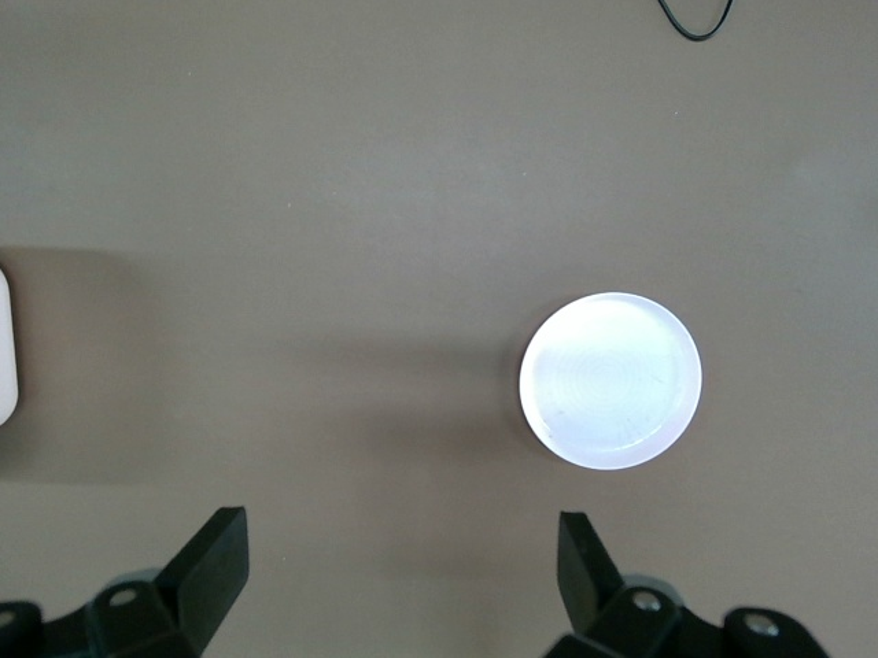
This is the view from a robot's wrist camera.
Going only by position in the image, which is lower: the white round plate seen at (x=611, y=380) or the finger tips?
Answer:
The finger tips
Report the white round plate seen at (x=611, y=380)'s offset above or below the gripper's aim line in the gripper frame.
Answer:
3.7 centimeters down
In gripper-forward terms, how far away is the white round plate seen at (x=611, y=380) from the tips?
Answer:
38.6 centimeters
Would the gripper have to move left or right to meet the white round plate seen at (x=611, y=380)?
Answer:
Right
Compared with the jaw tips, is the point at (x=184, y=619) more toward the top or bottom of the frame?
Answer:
Bottom
